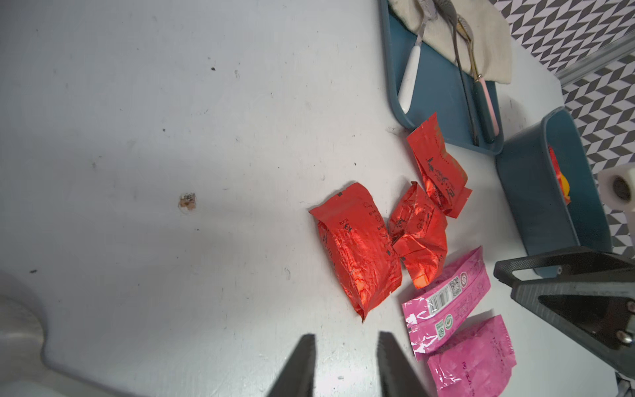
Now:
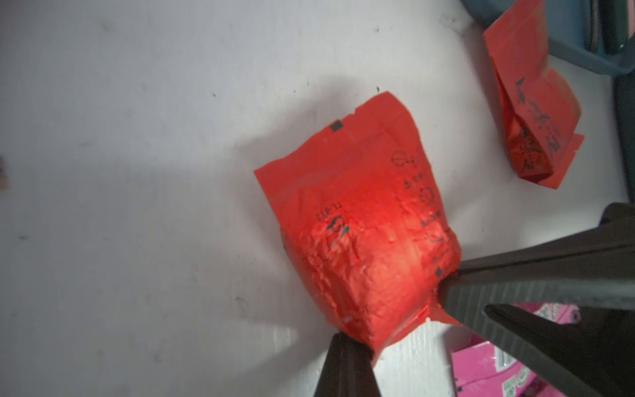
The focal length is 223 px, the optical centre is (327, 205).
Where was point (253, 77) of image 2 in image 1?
[297, 158]
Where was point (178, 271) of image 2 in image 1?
[260, 250]
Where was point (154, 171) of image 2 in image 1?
[253, 200]
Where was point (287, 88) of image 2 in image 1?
[312, 163]
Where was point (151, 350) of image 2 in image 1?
[246, 290]
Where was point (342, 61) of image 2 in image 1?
[337, 150]
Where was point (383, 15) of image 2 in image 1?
[357, 128]
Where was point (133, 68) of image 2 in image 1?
[248, 154]
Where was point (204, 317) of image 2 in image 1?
[270, 276]
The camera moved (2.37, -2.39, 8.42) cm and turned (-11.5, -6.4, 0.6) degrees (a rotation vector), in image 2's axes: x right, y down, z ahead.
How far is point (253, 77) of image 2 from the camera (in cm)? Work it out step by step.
In image 1: (297, 158)
Lens distortion: small, but non-square pixels can throw off triangulation
Depth by eye ≈ 8.6 cm
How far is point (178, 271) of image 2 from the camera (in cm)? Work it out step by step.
In image 1: (260, 250)
Lens distortion: small
With the camera's turn undone = (260, 250) rotated by (11.5, 6.4, -0.6) degrees = (288, 205)
Parallax in x = 288 − 178 = 110 px
Pixels from centre = 288 − 327 = -39 px
Depth = (focal length × move right − pixels from centre × move ahead) / parallax = (223 × 2.37 − (-39) × 8.42) / 110 = (528.51 − (-328.38)) / 110 = 856.89 / 110 = 7.8 cm
